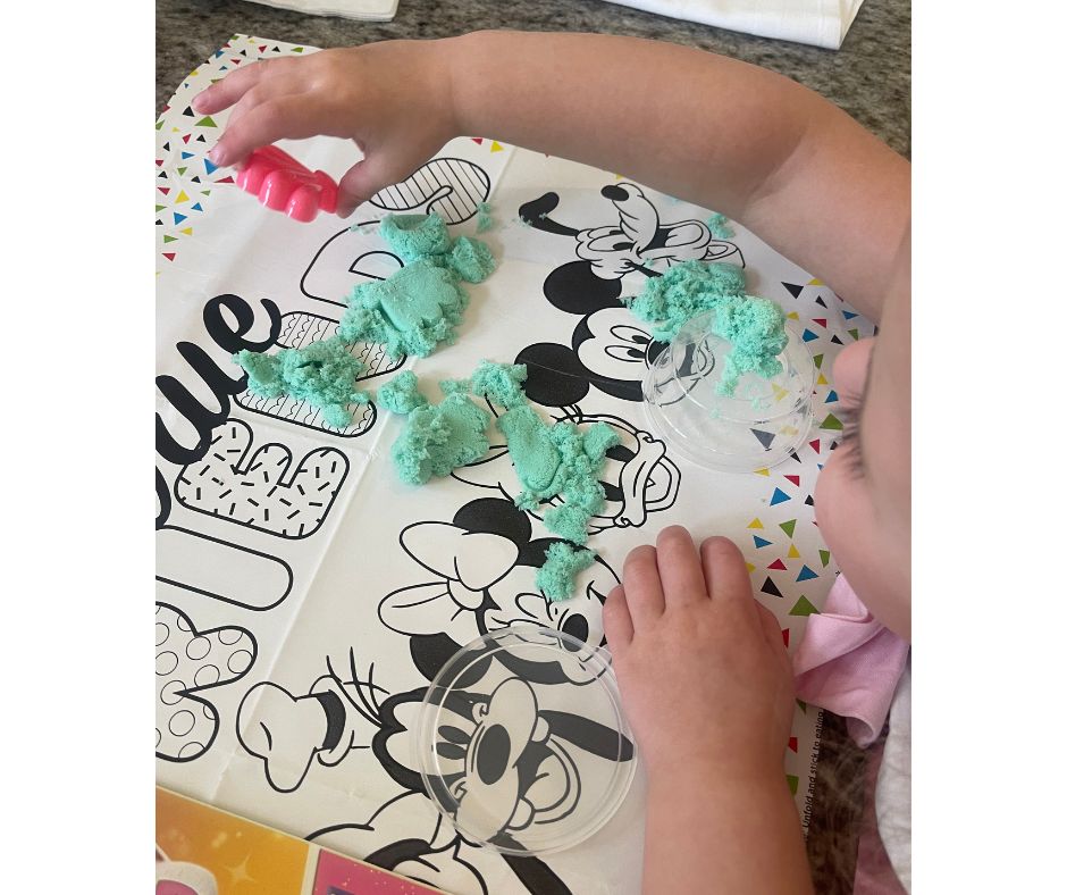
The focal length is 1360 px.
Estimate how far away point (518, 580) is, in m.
0.465
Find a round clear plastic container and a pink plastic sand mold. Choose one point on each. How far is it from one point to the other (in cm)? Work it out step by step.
Round clear plastic container: at (526, 741), depth ≈ 43.9 cm
Pink plastic sand mold: at (287, 184), depth ≈ 50.2 cm
Offset in the image plane ≈ 21.2 cm
Depth offset = 50.2 - 43.9 = 6.3 cm
Distance = √(offset in the image plane² + depth offset²) = √(21.2² + 6.3²) = 22.1 cm
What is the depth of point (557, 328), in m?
0.520
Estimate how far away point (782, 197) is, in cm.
51.2
